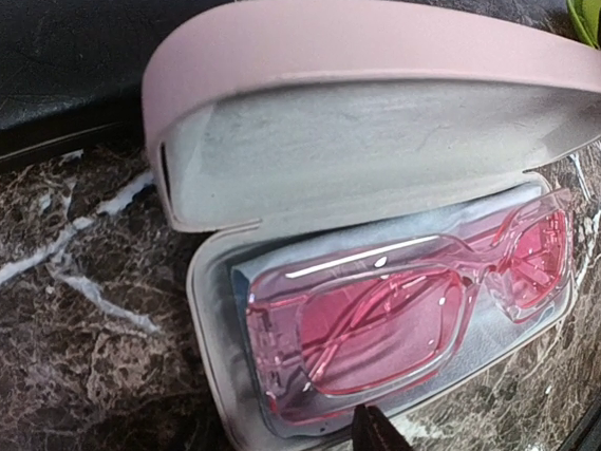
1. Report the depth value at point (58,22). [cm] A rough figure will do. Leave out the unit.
7
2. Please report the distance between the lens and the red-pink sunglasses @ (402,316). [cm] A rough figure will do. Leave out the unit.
10
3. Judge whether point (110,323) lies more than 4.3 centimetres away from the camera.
yep
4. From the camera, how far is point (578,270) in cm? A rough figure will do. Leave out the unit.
16
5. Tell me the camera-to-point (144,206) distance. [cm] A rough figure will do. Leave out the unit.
11
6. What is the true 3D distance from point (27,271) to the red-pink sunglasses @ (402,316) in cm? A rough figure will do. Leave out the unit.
11
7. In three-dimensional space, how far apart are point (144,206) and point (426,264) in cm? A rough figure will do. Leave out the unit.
9
